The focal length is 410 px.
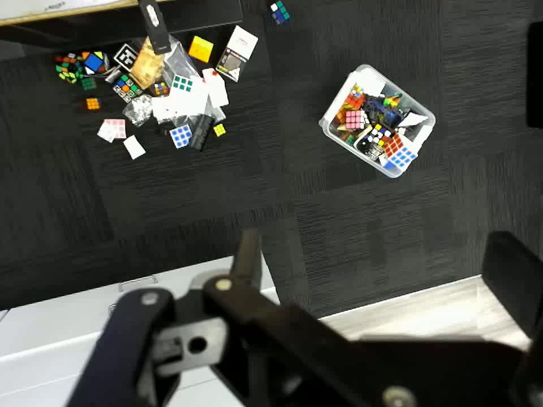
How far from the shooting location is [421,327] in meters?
1.796

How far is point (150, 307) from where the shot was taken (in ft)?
0.342

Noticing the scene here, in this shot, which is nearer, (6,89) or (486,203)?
(6,89)

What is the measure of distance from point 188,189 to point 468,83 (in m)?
1.110

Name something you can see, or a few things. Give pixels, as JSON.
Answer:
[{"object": "smaller clear bin", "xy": [331, 121]}]

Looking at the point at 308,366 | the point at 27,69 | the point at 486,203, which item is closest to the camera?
the point at 308,366

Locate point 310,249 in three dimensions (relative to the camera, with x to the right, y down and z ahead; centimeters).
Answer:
(15.3, 17.7, 160.2)

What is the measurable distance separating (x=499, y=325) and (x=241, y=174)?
4.622 feet

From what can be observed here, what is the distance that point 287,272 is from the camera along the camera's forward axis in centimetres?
160.9

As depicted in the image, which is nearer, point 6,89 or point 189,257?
point 6,89

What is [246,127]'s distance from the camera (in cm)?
143.7

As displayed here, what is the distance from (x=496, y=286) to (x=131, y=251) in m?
1.466

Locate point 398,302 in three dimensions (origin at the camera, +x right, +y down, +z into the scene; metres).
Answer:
(0.541, 0.421, 1.737)

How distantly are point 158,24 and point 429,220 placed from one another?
1346 millimetres

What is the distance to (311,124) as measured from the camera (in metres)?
1.473

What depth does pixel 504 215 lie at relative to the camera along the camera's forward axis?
171.3 centimetres

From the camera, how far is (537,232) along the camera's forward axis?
1.764 m

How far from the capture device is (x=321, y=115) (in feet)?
4.817
